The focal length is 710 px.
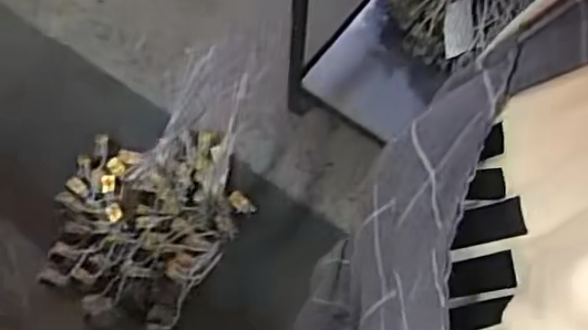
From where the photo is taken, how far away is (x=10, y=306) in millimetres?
1299

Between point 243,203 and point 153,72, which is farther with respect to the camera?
point 153,72

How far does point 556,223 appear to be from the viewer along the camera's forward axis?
23.0 centimetres

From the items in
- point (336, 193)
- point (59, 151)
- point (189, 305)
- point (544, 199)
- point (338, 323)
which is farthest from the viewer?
point (59, 151)

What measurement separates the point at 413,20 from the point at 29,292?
3.190 ft

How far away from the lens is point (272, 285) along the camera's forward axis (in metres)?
1.412

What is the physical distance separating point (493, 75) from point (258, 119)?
1.330 m

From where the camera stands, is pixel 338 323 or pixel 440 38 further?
pixel 440 38

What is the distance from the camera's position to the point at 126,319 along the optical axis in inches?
53.36

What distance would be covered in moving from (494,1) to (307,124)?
19.01 inches

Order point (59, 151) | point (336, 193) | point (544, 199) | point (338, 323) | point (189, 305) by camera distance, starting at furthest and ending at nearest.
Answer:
point (59, 151) → point (336, 193) → point (189, 305) → point (338, 323) → point (544, 199)

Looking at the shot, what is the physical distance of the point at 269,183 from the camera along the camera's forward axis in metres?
1.518

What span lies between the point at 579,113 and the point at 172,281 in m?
1.194

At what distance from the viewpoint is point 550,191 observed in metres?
0.235

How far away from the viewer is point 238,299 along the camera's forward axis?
1.401m

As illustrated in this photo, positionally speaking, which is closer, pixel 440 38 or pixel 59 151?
pixel 440 38

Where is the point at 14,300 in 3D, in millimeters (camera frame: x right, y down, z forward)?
(-522, 254, 1309)

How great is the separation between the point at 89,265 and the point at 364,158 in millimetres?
629

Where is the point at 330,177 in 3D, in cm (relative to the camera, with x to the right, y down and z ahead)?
(8.0, 2.8, 154.5)

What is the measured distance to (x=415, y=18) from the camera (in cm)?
155.2

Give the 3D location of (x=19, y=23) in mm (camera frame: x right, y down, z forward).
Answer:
(-692, -356, 1775)

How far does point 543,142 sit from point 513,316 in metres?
0.060

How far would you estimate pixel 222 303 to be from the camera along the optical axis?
1.393 metres
